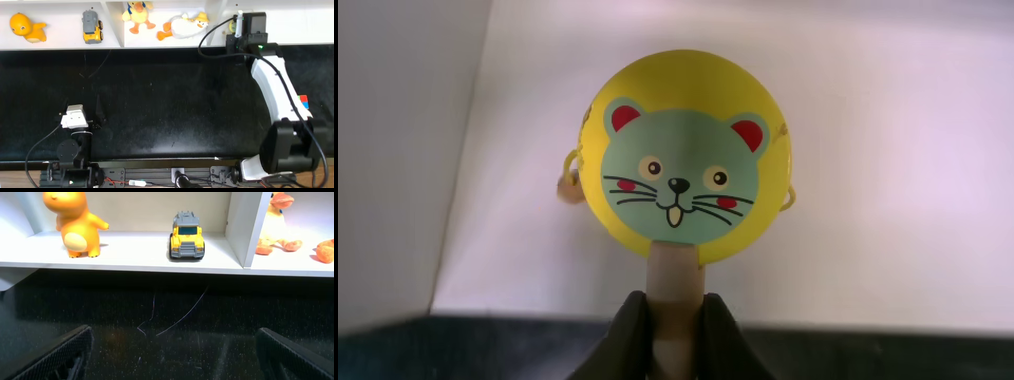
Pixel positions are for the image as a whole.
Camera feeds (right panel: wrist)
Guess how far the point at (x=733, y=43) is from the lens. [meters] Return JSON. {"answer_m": 0.154}
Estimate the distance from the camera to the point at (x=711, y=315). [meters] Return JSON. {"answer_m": 0.083}
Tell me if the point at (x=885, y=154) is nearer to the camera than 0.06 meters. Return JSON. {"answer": false}
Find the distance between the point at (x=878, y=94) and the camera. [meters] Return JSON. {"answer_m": 0.154}
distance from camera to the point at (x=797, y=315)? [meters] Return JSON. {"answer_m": 0.128}
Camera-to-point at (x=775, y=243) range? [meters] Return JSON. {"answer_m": 0.134}
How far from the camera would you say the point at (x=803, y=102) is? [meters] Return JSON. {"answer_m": 0.150}
